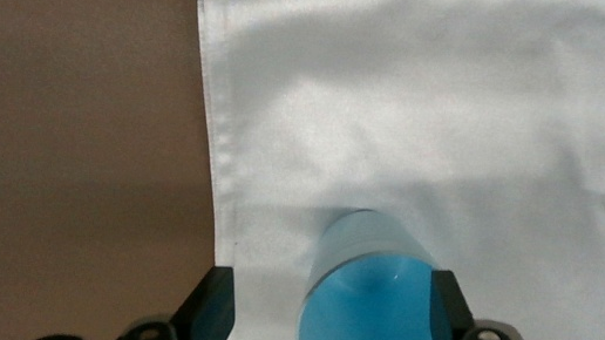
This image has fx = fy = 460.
[request] How much space is there between your fingertips and the blue cup (inches)?
[reply] 3.7 inches
[request] What is the full left/right, up/down, forward/back move of the jaws toward the cloth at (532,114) (inches)?
[reply] 4.4 inches to the right, 2.4 inches up, 4.3 inches forward
